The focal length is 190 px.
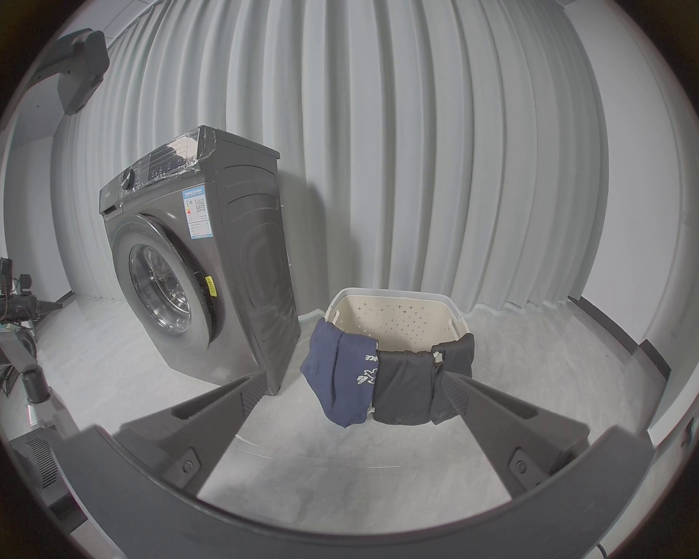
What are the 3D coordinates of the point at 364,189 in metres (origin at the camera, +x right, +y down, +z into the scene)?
(0.064, -0.406, 0.809)

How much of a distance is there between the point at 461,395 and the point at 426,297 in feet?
1.860

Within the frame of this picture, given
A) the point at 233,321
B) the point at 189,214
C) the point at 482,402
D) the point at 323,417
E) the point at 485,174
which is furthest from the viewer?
the point at 485,174

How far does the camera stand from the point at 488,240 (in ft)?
2.733

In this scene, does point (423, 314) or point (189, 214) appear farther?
point (423, 314)

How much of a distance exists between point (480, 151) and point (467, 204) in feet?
0.914

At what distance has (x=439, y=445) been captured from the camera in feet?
1.427

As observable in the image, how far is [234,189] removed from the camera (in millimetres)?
390

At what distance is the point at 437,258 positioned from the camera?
0.931m

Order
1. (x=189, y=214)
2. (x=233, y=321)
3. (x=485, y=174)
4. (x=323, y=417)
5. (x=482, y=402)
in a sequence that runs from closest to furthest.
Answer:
(x=482, y=402) < (x=189, y=214) < (x=233, y=321) < (x=323, y=417) < (x=485, y=174)

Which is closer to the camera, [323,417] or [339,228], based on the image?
[323,417]

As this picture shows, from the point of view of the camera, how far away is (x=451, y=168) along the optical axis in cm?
73.1

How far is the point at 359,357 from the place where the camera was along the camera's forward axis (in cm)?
40.5

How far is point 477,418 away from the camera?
0.065 metres

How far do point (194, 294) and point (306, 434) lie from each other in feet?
1.735

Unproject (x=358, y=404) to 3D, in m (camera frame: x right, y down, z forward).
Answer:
(0.023, 0.336, 0.451)

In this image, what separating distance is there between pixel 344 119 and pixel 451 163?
517 millimetres

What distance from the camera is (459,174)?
28.22 inches

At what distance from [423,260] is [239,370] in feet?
3.110

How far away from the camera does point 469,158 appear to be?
2.304 feet

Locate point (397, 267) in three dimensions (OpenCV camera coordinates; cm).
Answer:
(24.3, -6.2, 96.8)

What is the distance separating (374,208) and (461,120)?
58.2cm

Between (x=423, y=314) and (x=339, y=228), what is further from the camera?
(x=339, y=228)
